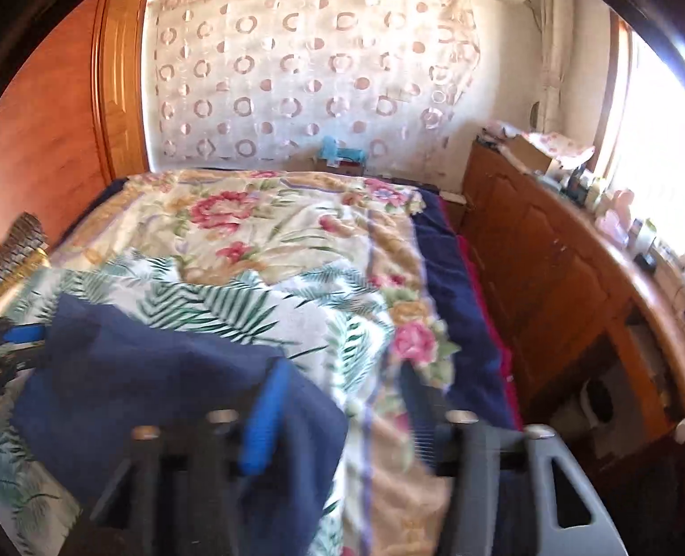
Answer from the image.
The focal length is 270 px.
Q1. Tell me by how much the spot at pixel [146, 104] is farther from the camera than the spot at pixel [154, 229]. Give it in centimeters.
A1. 56.6 cm.

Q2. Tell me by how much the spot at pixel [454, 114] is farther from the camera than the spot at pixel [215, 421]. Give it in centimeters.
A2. 138.9 cm.

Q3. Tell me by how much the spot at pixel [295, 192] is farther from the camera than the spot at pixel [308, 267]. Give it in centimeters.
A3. 31.5 cm.

